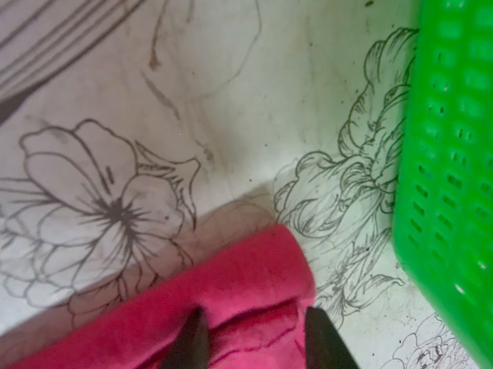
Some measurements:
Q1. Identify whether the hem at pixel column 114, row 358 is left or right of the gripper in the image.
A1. Left, as far as I can tell.

